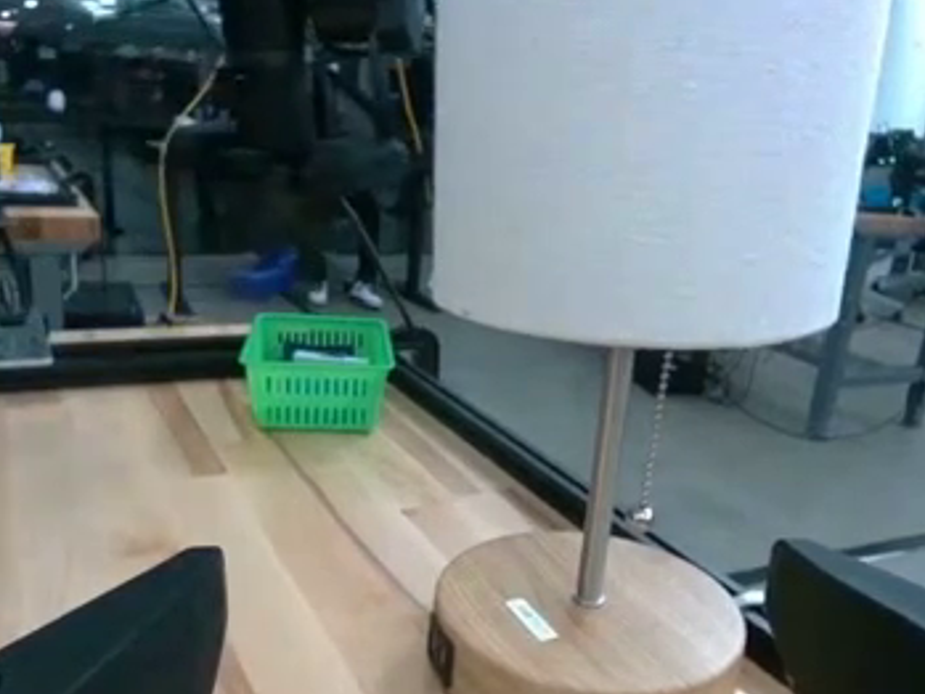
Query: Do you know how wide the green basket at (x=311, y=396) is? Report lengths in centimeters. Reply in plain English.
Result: Measured across, the green basket at (x=311, y=396) comes to 10.3 centimeters.
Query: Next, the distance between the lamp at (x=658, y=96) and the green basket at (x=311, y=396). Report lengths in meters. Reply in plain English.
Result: The green basket at (x=311, y=396) lies at a distance from the lamp at (x=658, y=96) of about 0.427 meters.
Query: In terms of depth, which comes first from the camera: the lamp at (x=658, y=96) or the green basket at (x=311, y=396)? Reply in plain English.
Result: Comparing how far the lamp at (x=658, y=96) and the green basket at (x=311, y=396) are from the camera, the nearer is the lamp.
